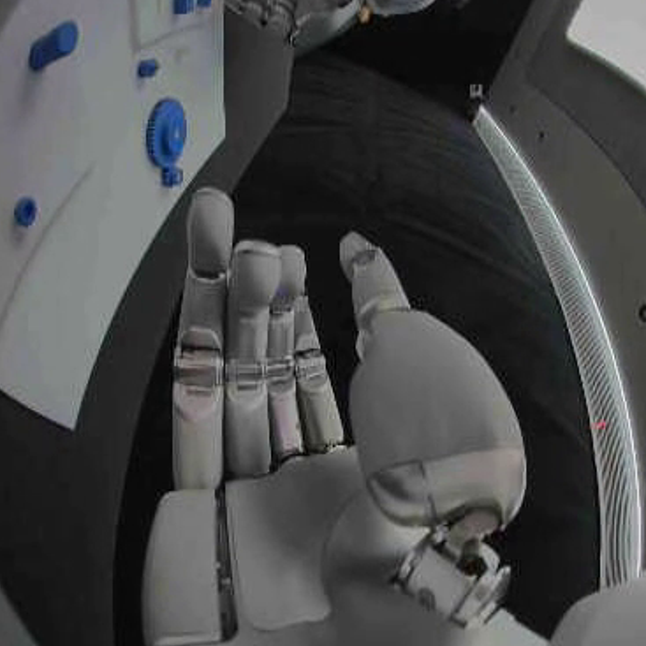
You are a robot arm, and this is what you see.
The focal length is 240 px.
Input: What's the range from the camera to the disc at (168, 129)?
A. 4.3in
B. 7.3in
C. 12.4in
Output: B
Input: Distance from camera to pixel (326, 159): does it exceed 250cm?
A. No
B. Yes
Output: A
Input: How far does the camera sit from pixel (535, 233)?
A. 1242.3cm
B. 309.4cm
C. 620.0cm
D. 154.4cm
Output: D
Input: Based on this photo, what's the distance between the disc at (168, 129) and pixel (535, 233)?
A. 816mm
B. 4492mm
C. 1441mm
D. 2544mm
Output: D
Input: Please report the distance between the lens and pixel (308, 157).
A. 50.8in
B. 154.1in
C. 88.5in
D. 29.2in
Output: A
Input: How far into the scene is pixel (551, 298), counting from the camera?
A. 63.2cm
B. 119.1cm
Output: B
